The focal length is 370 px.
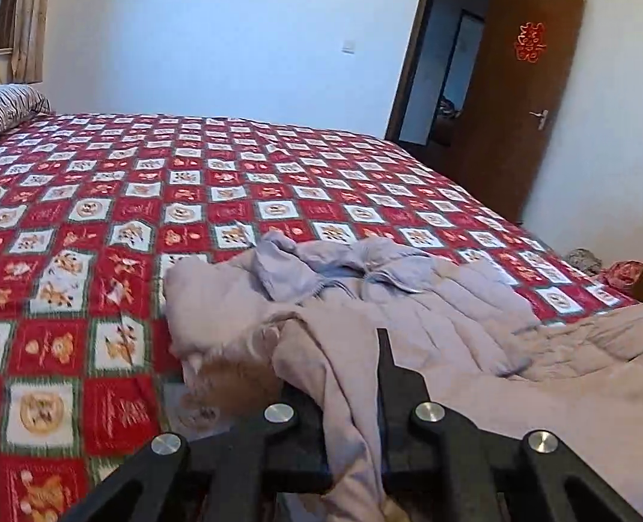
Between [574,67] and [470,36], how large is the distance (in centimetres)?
230.7

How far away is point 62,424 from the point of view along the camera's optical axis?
0.246 meters

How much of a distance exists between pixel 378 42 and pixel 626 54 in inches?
63.00

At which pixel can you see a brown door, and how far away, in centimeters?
(526, 89), 206.5 centimeters

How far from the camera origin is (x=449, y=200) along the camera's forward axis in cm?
97.6

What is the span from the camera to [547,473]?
0.056 metres

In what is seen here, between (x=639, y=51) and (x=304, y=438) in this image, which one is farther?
(x=639, y=51)

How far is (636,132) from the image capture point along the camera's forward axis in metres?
1.393

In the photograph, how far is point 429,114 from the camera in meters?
4.001

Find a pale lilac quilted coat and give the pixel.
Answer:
(441, 311)

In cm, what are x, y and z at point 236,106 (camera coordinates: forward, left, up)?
(204.6, 52.1, 91.9)

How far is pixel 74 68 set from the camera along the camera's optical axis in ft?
5.037

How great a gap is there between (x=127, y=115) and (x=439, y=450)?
5.073 ft

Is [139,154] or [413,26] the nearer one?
[139,154]

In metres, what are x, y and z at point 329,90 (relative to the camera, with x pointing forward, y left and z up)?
(2.186, -0.040, 1.082)

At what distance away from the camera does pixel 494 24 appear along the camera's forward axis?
2.230m

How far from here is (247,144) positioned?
111.3cm

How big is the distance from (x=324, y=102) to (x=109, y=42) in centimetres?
140.5

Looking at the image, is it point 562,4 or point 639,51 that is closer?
point 639,51
